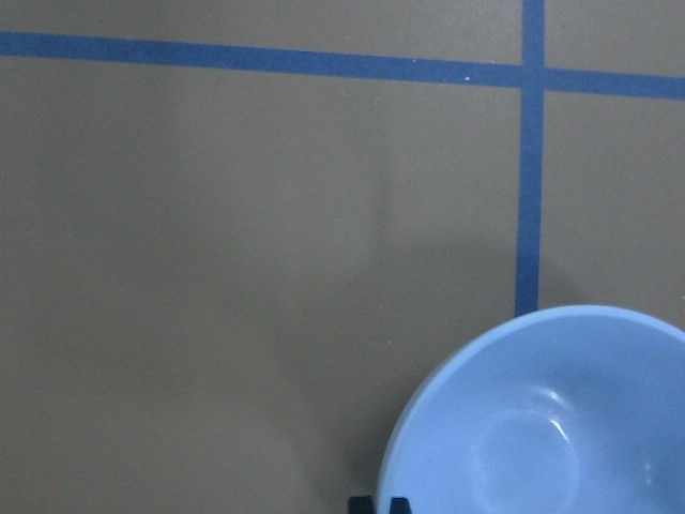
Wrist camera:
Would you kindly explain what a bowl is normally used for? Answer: A bowl is normally used for holding or serving food.
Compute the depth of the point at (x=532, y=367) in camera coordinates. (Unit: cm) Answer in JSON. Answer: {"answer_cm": 18.4}
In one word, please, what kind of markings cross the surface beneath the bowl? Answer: Lines
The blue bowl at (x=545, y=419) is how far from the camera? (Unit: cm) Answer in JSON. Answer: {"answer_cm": 19.4}
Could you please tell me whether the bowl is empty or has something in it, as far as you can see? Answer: It looks empty.
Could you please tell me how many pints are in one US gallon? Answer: There are eight pints in one US gallon.
